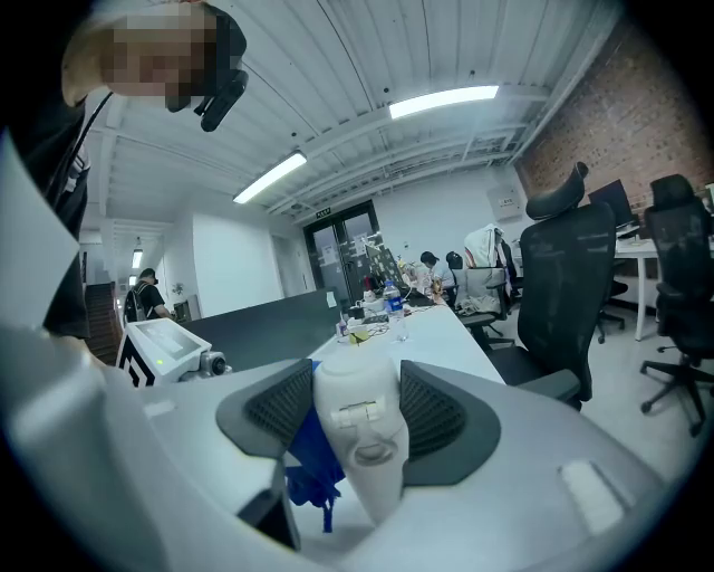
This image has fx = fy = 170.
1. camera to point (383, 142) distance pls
Its depth is about 2.05 m.
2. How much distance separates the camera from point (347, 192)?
Depth: 3.27 m.
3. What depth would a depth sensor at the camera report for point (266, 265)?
Somewhere near 2.85 m.
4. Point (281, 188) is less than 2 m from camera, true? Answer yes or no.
No
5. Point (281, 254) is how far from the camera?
I'd estimate 3.30 m.
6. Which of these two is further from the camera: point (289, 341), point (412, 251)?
Point (412, 251) is further.
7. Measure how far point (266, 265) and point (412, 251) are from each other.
Looks like 2.77 m.
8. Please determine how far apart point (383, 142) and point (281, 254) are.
2.73 m or so.
